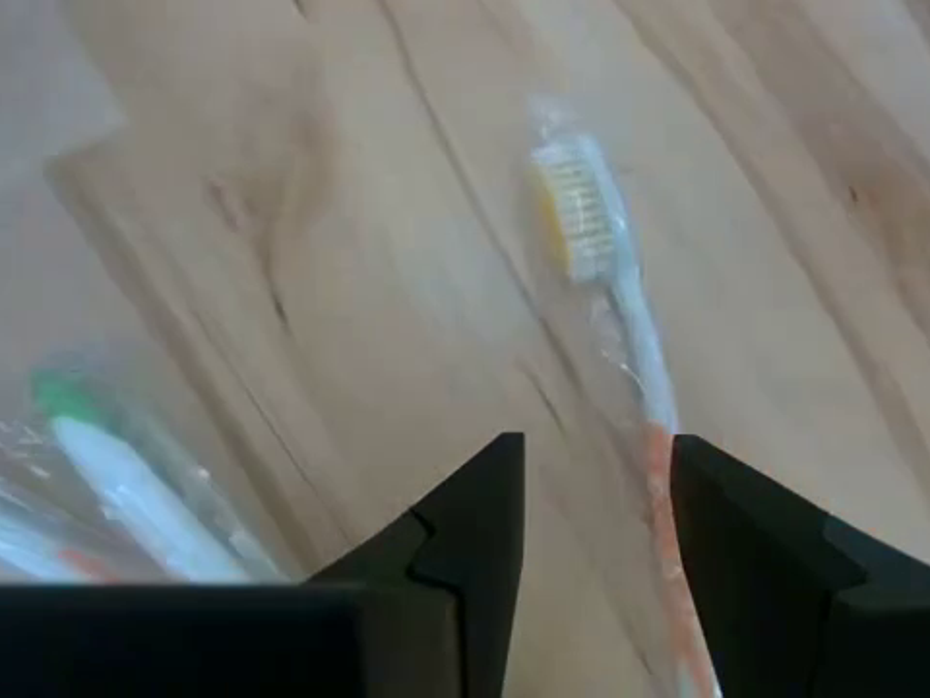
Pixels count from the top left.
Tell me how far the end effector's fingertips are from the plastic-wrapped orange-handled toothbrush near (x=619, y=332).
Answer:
4.2 cm
